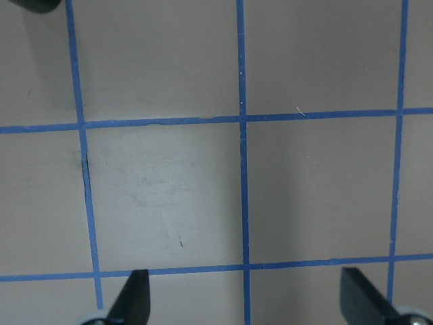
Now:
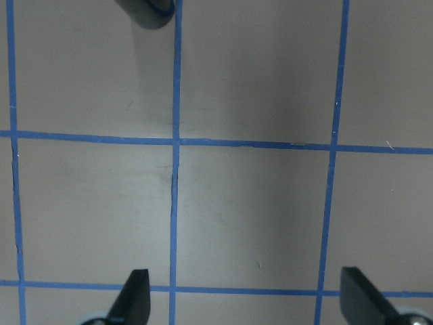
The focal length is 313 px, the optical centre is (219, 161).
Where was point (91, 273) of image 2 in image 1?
[13, 266]
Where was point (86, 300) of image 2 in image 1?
[12, 294]
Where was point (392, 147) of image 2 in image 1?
[303, 113]
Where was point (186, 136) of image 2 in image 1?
[91, 119]
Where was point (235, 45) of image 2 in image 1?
[130, 22]
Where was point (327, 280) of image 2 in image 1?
[252, 254]
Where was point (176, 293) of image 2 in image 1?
[101, 278]
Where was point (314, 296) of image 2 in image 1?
[242, 271]
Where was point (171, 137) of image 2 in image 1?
[76, 121]
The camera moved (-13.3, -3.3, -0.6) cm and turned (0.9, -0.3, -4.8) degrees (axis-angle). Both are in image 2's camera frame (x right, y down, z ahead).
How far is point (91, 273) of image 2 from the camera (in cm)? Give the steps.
Same point in image 1: (13, 266)
Lens distortion: small
With the camera's turn undone = (13, 266) rotated by (-0.9, 0.3, 4.8) degrees = (6, 254)
Parallax in x = 6 - 91 = -85 px
Pixels from centre = 6 - 219 = -213 px
Depth = (focal length × move right - pixels from centre × move ahead) / parallax = (313 × (-13.3) - (-213) × (-0.6)) / (-85) = (-4162.9 - 127.8) / (-85) = -4290.7 / (-85) = 50.5 cm
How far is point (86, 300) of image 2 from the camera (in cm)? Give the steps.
Same point in image 1: (12, 294)
Lens distortion: small
With the camera's turn undone = (12, 294) rotated by (-0.9, 0.3, 4.8) degrees = (2, 282)
Parallax in x = 2 - 86 = -84 px
Pixels from centre = 2 - 219 = -217 px
Depth = (focal length × move right - pixels from centre × move ahead) / parallax = (313 × (-13.3) - (-217) × (-0.6)) / (-84) = (-4162.9 - 130.2) / (-84) = -4293.1 / (-84) = 51.1 cm
